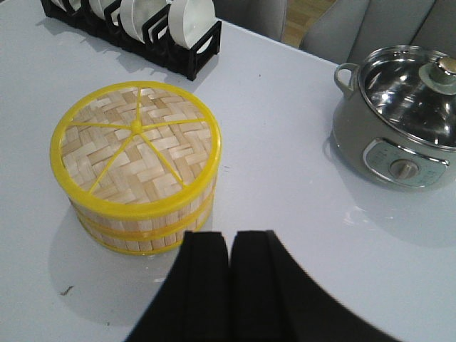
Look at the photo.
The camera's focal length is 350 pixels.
Q1. Depth from the camera, the woven lid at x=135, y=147 as reference: is the bowl rack at x=160, y=50 closer or farther?
A1. Farther.

Q2. Down or up in the picture: which way must the woven lid go to end up at the bowl rack at x=160, y=50?
A2. Up.

Q3. The gripper's maximum opening is 30 cm. Is the woven lid too wide to go between the fingers? Answer yes or no.
A3. No.

